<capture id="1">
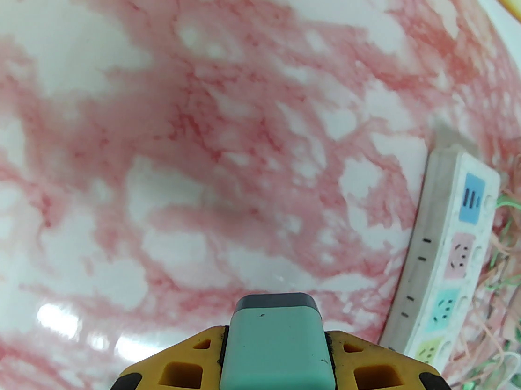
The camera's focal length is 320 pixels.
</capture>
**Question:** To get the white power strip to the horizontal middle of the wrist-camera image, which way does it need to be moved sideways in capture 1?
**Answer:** left

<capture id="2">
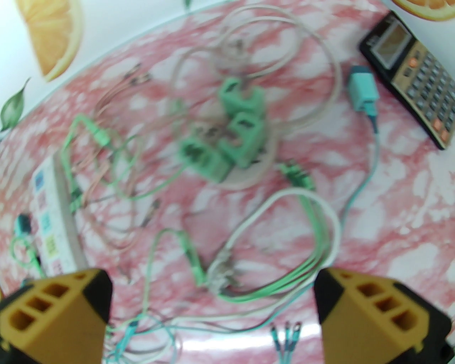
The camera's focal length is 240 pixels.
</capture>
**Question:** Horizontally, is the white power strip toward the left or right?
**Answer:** left

